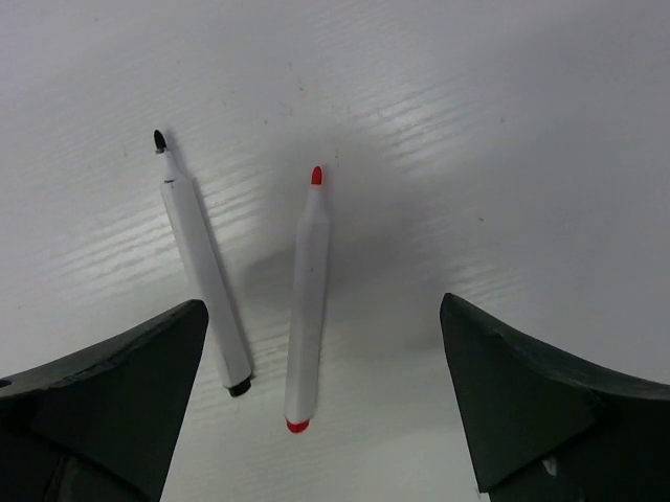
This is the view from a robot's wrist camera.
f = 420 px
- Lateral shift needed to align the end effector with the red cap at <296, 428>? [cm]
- 1.3cm left
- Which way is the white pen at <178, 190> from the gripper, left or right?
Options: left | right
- left
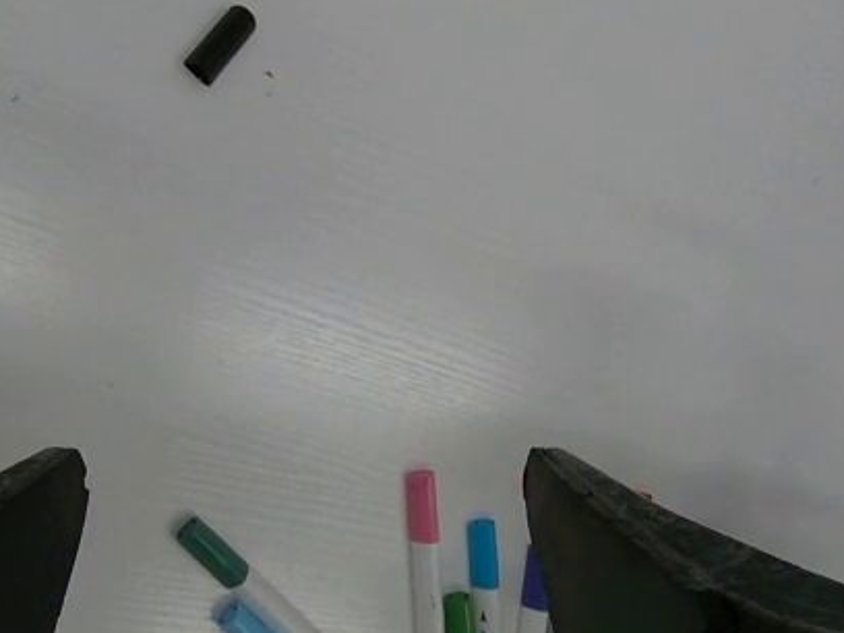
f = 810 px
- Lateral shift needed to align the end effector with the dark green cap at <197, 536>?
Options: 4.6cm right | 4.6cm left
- 4.6cm left
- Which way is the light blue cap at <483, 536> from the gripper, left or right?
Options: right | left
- right
